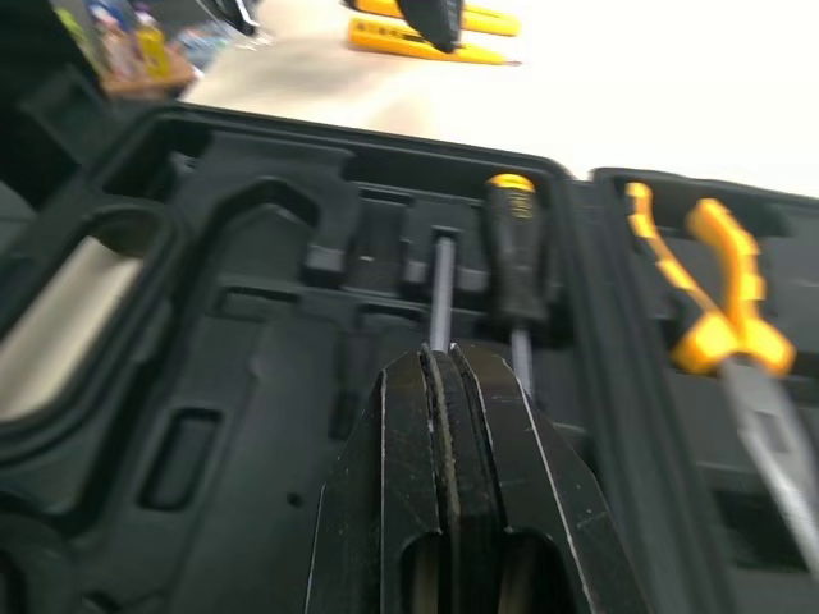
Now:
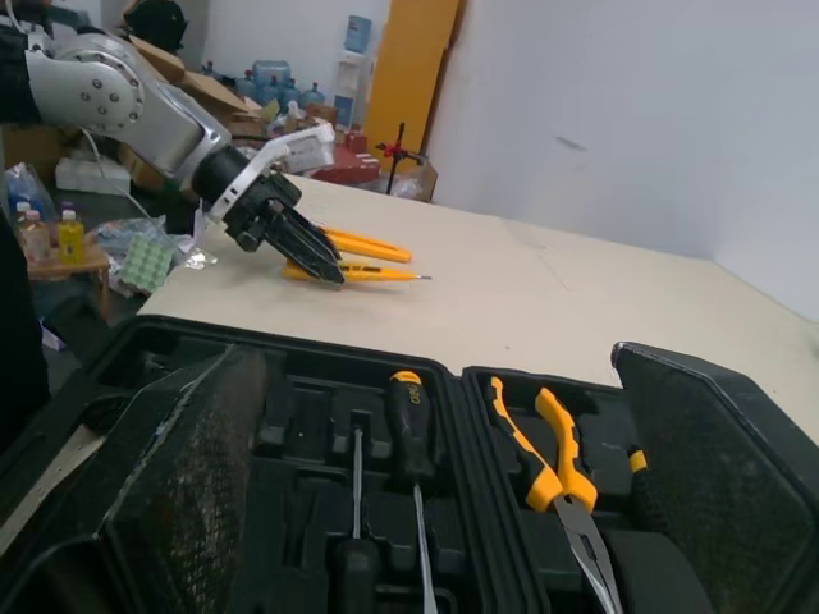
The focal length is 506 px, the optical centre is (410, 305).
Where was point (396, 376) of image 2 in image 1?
[494, 181]
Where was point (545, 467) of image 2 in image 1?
[709, 312]
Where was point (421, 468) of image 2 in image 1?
[528, 308]
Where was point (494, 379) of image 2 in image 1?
[637, 185]
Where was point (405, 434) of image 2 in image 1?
[505, 260]
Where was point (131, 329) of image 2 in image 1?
[149, 122]
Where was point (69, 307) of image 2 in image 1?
[60, 90]
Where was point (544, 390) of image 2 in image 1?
[708, 202]
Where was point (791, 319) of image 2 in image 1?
out of view
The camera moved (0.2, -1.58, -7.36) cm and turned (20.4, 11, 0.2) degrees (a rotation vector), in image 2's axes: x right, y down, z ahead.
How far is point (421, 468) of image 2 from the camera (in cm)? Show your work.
In image 1: (528, 308)
Lens distortion: small
Corrected for the turn = (528, 308) rotated by (-20.4, -11, -0.2) degrees = (433, 494)
Parallax in y = 494 - 468 = 26 px
Pixels from centre = 494 - 305 = 189 px
Depth = (focal length × move down - pixels from centre × move ahead) / parallax = (506 × (-1.58) - 189 × (-7.36)) / 26 = (-799.48 - (-1391.04)) / 26 = 591.56 / 26 = 22.8 cm
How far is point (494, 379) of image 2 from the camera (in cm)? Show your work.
In image 1: (637, 185)
Lens distortion: small
Corrected for the turn = (637, 185) rotated by (-20.4, -11, -0.2) degrees = (524, 369)
Parallax in x = 524 - 494 = 30 px
Pixels from centre = 524 - 410 = 114 px
Depth = (focal length × move right - pixels from centre × move ahead) / parallax = (506 × 0.2 - 114 × (-7.36)) / 30 = (101.2 - (-839.04)) / 30 = 940.24 / 30 = 31.3 cm
